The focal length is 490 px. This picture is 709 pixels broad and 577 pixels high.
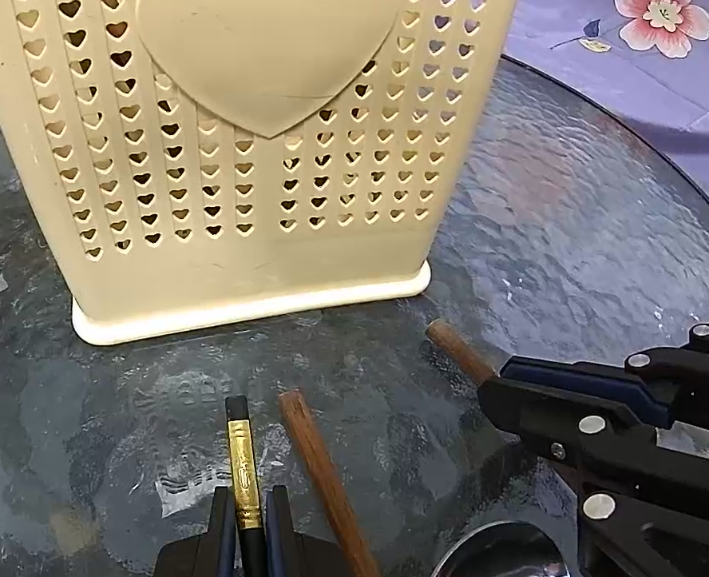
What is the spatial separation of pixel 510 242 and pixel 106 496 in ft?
0.66

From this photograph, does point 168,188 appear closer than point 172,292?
Yes

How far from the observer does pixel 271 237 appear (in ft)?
0.48

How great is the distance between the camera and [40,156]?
97 millimetres

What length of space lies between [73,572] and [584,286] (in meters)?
0.23

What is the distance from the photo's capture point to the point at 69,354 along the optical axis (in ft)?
0.48

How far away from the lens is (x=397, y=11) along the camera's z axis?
0.10m

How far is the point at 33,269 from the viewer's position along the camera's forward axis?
0.559ft

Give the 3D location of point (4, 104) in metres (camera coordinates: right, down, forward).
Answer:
(-0.074, -0.046, 0.084)

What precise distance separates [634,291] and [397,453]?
0.17m

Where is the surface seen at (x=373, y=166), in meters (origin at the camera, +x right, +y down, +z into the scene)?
(0.006, -0.035, 0.140)

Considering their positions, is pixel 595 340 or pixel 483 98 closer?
pixel 483 98

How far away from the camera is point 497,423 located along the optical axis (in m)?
0.15

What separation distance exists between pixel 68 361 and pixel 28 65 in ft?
0.34

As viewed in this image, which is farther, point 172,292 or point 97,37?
point 172,292

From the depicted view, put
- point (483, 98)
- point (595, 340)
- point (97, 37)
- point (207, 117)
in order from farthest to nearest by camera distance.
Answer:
point (595, 340) > point (483, 98) > point (207, 117) > point (97, 37)

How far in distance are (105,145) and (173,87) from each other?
0.072 ft

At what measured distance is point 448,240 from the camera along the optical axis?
0.22 m

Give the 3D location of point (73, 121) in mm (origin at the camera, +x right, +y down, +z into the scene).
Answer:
(-61, -41, 95)

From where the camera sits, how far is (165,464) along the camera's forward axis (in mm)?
125

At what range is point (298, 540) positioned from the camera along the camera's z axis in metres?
0.09

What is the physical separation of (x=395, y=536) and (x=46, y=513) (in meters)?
0.10

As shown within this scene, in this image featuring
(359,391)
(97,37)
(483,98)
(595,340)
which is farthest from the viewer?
(595,340)
